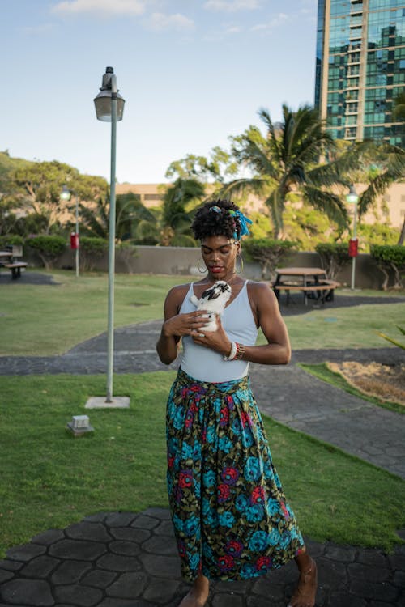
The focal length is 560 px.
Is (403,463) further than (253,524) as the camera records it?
Yes

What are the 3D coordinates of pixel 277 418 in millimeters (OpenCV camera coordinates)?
(759, 1169, 5695)

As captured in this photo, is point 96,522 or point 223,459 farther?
point 96,522

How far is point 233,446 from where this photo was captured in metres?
2.41

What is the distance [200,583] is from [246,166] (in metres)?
22.5

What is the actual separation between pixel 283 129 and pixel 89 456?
20.0 metres

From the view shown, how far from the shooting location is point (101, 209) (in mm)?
28219

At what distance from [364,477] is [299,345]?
5.58m

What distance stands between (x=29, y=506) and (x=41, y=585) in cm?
88

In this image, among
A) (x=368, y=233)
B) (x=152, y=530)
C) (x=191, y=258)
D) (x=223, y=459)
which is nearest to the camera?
(x=223, y=459)

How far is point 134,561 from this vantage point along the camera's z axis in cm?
307

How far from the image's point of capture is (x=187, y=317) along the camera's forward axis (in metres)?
2.38

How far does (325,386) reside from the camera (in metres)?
7.04

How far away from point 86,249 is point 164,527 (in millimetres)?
22510

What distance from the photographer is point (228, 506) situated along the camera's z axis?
7.95ft

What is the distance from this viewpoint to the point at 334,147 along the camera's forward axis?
74.2 feet

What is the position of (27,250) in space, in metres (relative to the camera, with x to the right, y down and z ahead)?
(-8.29, -2.51, 26.58)

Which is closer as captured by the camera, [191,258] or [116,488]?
[116,488]

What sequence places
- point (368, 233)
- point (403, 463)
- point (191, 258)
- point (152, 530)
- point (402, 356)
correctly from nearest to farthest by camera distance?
point (152, 530) → point (403, 463) → point (402, 356) → point (191, 258) → point (368, 233)

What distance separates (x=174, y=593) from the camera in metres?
2.80

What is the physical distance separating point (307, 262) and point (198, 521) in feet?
68.8

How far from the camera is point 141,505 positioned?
3.71m

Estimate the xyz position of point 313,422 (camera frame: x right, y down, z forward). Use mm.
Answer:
(1102, 1183, 5605)
